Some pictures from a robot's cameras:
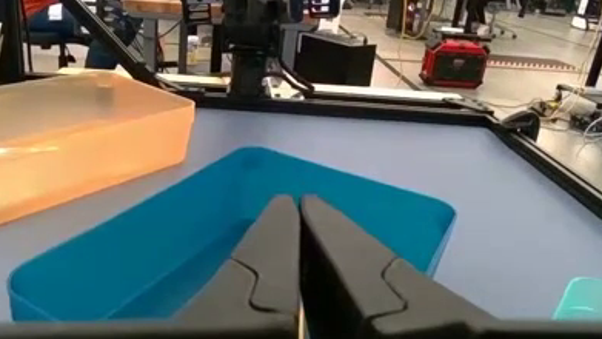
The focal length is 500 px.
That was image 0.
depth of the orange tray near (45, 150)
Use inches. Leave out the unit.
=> 16.0
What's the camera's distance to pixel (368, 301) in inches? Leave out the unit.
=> 2.6
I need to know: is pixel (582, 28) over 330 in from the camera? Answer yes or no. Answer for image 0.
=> no
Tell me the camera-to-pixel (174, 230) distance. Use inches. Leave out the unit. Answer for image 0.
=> 14.6
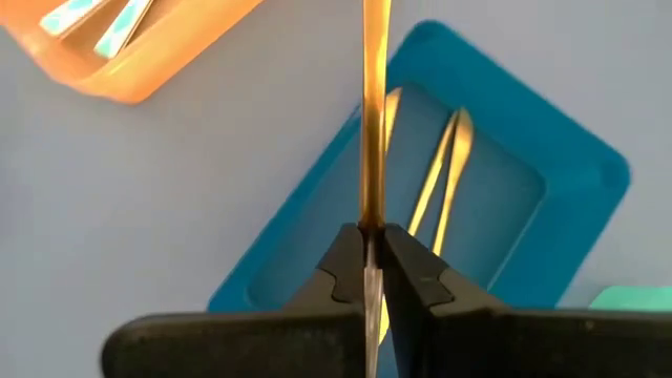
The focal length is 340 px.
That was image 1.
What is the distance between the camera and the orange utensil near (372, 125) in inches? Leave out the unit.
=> 3.9
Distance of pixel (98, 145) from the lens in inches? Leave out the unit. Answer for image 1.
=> 10.8
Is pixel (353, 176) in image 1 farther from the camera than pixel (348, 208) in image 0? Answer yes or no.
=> no
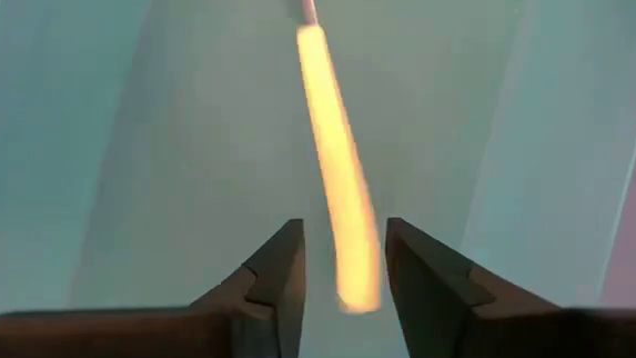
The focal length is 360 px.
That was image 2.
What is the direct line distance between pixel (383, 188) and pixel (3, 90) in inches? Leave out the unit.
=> 6.9
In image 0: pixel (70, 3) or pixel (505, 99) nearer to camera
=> pixel (70, 3)
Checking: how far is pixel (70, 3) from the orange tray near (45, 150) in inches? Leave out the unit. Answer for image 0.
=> 14.4
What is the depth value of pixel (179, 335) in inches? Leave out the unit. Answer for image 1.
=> 1.4
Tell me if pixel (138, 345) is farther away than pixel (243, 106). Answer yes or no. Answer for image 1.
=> no
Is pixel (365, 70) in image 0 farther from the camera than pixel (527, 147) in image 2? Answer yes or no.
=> yes
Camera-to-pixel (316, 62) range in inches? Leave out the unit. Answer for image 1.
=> 11.7
